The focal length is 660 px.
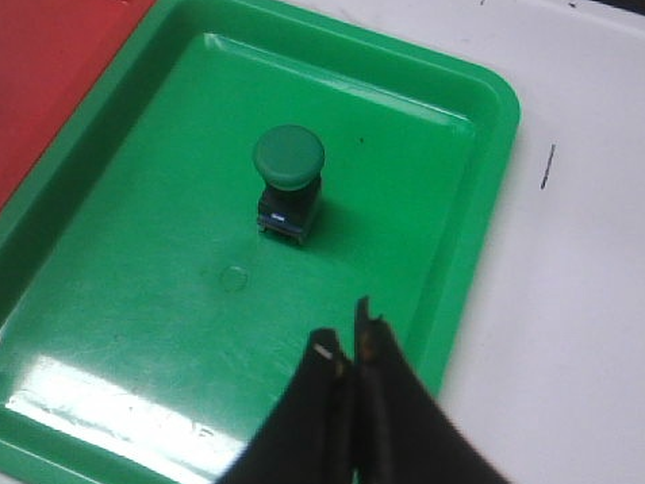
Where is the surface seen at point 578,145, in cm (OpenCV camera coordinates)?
(17.6, -6.6, 45.1)

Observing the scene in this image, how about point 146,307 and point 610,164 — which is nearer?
point 146,307

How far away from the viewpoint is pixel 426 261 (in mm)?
406

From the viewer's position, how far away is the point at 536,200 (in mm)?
431

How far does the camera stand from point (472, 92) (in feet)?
1.441

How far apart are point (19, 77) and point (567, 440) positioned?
1.346 ft

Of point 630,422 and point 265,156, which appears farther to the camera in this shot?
point 630,422

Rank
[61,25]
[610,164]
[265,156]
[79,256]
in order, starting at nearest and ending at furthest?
[265,156]
[79,256]
[610,164]
[61,25]

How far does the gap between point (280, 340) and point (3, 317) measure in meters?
0.152

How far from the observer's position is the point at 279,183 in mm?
345

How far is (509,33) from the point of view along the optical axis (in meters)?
0.493

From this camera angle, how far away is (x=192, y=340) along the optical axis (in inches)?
14.92

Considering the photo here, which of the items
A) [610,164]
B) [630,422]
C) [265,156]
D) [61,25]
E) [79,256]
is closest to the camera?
[265,156]

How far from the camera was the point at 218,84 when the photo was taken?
1.503 ft

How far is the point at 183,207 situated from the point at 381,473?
14.07 inches

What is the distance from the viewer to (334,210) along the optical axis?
420mm

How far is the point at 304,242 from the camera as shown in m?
0.409

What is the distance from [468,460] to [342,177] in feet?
1.187

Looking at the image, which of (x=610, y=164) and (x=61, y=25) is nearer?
(x=610, y=164)

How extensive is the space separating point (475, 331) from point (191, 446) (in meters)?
0.169

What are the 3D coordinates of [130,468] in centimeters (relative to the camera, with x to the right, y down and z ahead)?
(-9.6, 11.3, 34.7)

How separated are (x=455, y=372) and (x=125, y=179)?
0.232 meters

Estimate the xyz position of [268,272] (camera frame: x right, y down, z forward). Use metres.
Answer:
(-0.032, 0.018, 0.399)
